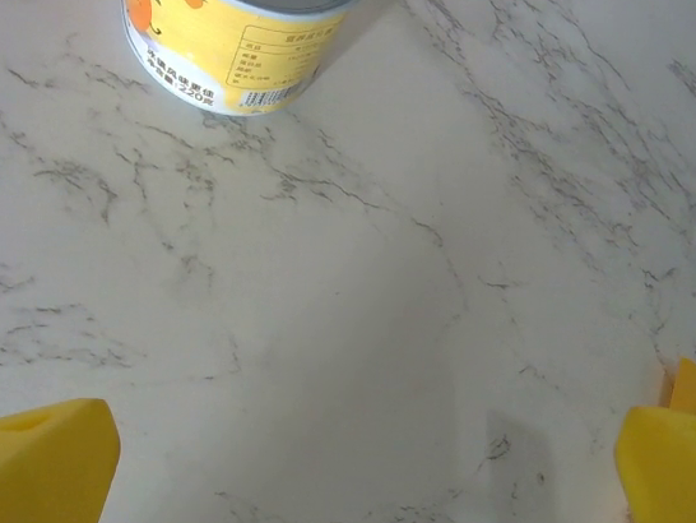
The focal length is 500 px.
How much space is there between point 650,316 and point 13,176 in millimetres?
293

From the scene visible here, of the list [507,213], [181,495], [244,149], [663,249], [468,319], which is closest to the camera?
[181,495]

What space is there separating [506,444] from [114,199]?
0.596 ft

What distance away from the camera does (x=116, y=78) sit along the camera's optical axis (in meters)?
0.176

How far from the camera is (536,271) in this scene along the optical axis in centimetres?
23.6

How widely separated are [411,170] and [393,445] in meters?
0.115

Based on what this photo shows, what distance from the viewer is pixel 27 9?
0.169m

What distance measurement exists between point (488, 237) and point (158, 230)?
141 mm

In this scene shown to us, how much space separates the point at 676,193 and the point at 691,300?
0.211ft

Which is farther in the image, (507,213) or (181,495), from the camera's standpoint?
(507,213)

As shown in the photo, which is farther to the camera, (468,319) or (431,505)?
(468,319)

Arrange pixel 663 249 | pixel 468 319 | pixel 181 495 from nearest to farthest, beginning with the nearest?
pixel 181 495, pixel 468 319, pixel 663 249

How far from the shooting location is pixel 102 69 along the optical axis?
0.175 m

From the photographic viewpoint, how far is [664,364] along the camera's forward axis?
259mm

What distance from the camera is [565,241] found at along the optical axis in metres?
0.247

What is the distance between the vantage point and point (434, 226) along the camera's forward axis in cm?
21.7

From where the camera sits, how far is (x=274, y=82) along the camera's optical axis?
0.172m

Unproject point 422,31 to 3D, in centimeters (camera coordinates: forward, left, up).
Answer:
(23.7, -3.5, 10.9)

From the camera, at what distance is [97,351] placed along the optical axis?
15.7 cm

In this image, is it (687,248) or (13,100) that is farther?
(687,248)

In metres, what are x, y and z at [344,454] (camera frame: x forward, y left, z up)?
(0.182, 0.001, -0.071)

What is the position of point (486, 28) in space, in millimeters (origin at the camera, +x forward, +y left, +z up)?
(254, -70, 118)
